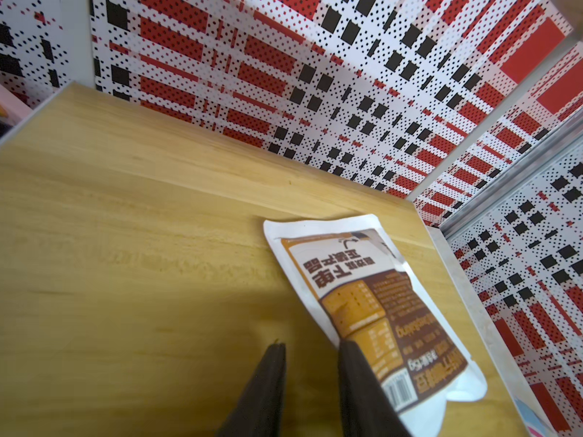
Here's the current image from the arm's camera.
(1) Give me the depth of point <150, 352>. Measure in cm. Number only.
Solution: 9.5
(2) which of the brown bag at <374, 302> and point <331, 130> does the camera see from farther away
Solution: point <331, 130>
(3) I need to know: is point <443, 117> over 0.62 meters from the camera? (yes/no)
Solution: no
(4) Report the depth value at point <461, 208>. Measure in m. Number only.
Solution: 0.594
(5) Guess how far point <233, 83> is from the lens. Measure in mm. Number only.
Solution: 360
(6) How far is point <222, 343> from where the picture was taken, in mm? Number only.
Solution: 106
